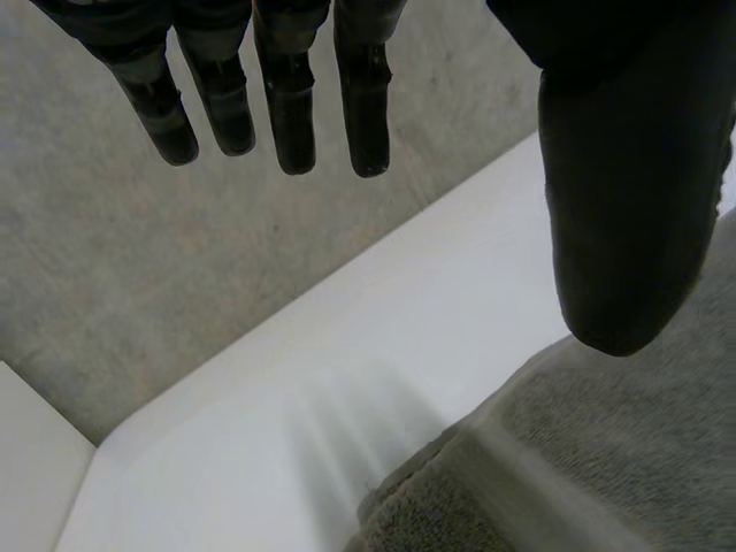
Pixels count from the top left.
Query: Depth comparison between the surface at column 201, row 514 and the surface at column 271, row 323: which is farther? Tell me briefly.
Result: That would be the surface at column 271, row 323.
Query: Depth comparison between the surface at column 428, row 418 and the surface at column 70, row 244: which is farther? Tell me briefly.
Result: That would be the surface at column 70, row 244.
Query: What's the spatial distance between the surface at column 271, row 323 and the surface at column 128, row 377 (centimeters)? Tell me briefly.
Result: The distance is about 20.3 cm.
